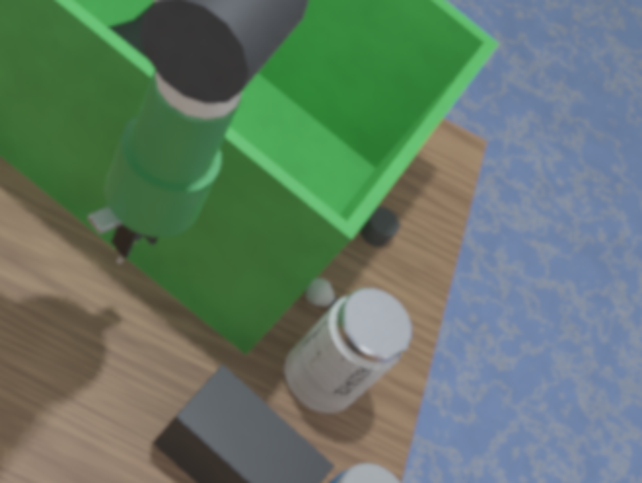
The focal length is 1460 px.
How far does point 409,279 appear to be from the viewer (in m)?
1.503

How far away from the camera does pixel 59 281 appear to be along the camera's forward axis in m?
1.319

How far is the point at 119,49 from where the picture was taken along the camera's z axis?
119.5 centimetres

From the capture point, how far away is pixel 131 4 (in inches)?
59.87

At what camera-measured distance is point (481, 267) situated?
2.864 metres

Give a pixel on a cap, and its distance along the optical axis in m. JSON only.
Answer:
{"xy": [380, 226], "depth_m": 1.489}

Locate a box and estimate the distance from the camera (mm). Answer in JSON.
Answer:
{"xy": [244, 454], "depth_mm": 1241}

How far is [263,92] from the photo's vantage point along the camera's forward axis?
1.539m

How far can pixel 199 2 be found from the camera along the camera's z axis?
3.108ft
